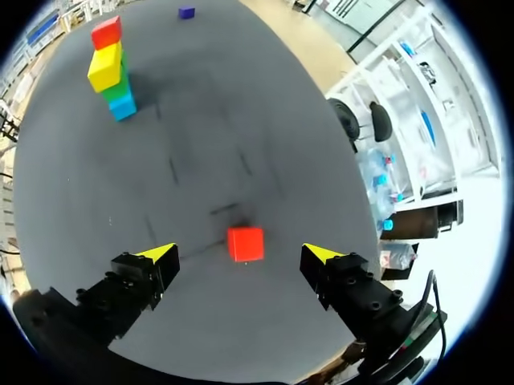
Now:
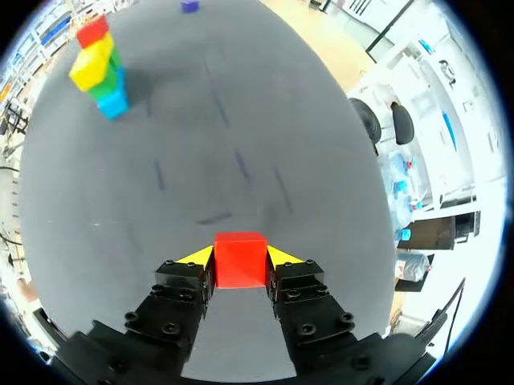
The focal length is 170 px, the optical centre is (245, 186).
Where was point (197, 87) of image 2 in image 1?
[201, 94]
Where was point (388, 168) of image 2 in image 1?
[367, 164]
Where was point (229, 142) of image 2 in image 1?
[232, 143]
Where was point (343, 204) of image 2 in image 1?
[327, 192]
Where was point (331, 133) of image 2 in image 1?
[315, 134]
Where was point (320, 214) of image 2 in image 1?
[309, 201]
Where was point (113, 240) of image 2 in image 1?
[128, 235]
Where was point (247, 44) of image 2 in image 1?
[242, 53]
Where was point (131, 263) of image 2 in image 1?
hidden
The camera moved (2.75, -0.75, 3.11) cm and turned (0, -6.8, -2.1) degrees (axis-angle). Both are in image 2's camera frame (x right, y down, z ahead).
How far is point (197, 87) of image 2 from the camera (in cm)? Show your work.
Match in image 1: (201, 94)
Lens distortion: too large to triangulate
Estimated depth ~ 17.8 cm
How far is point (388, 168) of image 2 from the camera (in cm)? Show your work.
Match in image 1: (367, 164)
Lens distortion: too large to triangulate
Estimated depth ~ 73.7 cm
